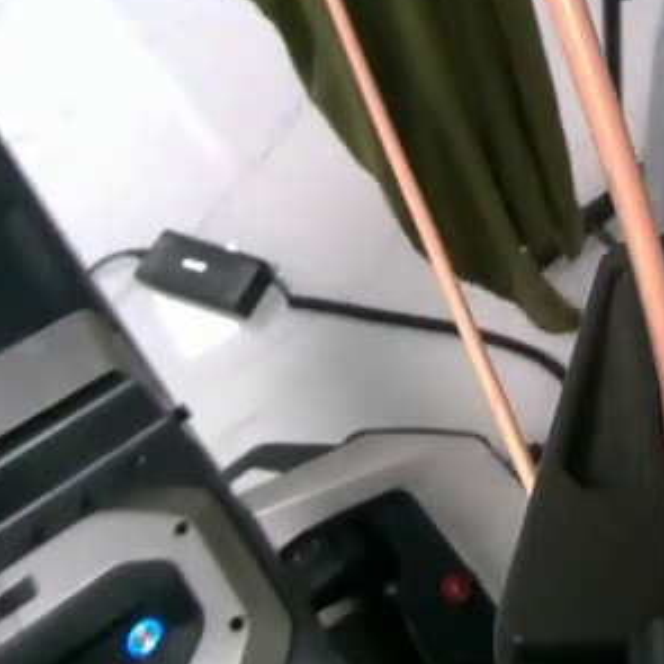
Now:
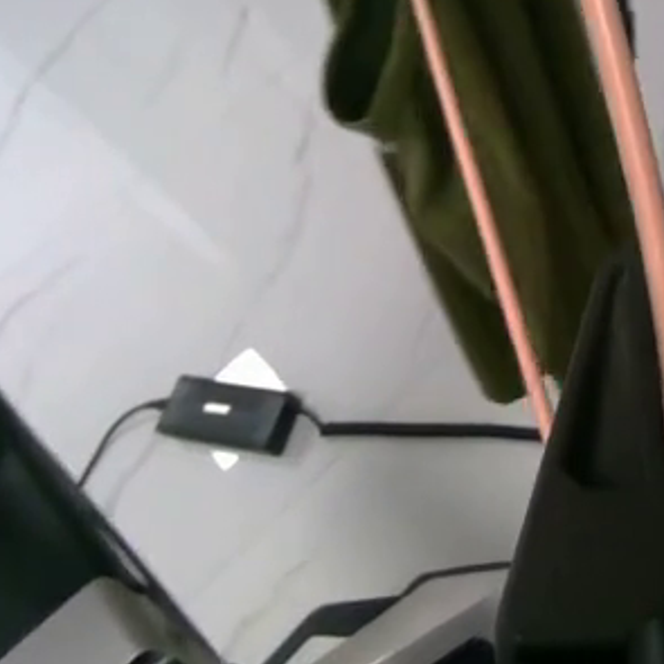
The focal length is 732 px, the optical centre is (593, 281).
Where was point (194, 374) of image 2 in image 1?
[177, 231]
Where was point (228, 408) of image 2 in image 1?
[204, 267]
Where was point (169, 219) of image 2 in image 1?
[174, 84]
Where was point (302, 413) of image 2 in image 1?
[274, 282]
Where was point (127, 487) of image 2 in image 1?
hidden
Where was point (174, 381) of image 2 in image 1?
[157, 234]
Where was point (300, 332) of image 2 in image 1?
[283, 209]
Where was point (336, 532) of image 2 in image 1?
[288, 394]
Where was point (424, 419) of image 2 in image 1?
[387, 307]
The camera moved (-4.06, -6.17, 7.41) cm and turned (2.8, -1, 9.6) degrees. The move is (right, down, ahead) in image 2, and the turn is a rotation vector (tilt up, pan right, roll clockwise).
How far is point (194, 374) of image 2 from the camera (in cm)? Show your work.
Same point in image 1: (177, 231)
Lens distortion: small
With the camera's turn undone = (177, 231) rotated by (-2.8, 1, -9.6) degrees = (194, 335)
Shift in y = 335 - 374 = -39 px
Pixels from centre = 335 - 281 = 54 px
Depth = (focal length * move down - pixels from centre * move ahead) / shift = (732 * (-6.17) - 54 * 7.41) / (-39) = (-4516.44 - 400.14) / (-39) = -4916.58 / (-39) = 126.1 cm
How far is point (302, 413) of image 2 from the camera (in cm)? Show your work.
Same point in image 1: (274, 282)
Lens distortion: small
With the camera's turn undone = (274, 282) rotated by (-2.8, 1, -9.6) degrees = (296, 369)
Shift in y = 369 - 413 = -44 px
Pixels from centre = 369 - 281 = 88 px
Depth = (focal length * move down - pixels from centre * move ahead) / shift = (732 * (-6.17) - 88 * 7.41) / (-44) = (-4516.44 - 652.08) / (-44) = -5168.52 / (-44) = 117.5 cm
